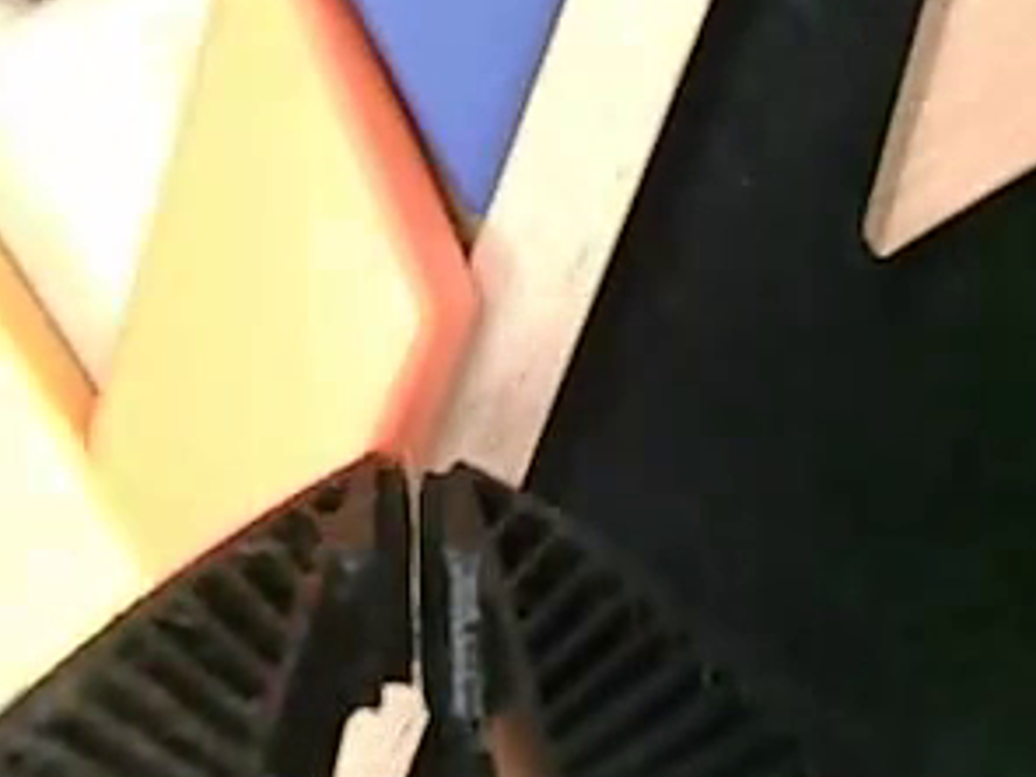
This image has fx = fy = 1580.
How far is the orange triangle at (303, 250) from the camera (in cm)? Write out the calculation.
Actual size ~ 2.7 cm
Opposite edges: (154, 207), (470, 298)
Size in the image = sqrt((470 - 154)**2 + (298 - 207)**2) = 329 px
Depth = focal length * actual size / size in the image = 1580 * 2.7 / 329 = 13.0 cm
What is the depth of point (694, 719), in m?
0.100
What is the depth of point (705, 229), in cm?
12.8
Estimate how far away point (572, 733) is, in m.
0.099
